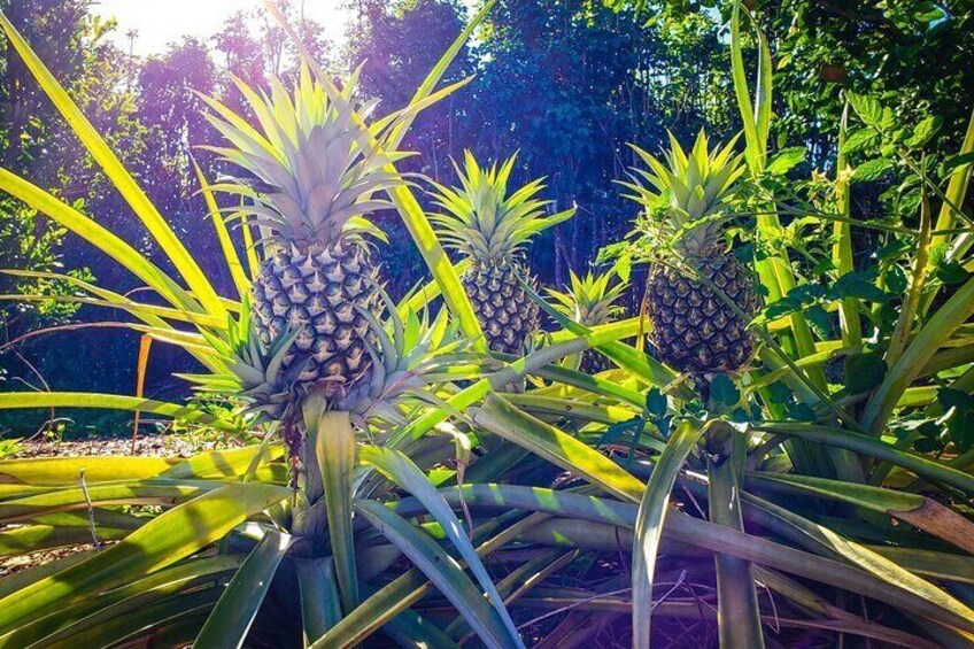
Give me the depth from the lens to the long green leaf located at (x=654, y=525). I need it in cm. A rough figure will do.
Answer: 84 centimeters
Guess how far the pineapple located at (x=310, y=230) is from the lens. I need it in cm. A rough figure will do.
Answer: 98 centimeters
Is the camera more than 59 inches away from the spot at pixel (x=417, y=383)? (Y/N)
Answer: N
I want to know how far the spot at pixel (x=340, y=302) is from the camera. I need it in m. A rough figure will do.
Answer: 0.93 meters
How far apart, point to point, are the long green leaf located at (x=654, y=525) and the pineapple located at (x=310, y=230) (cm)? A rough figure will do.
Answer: 45 centimeters
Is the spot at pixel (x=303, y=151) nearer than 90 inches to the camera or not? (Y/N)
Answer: Y
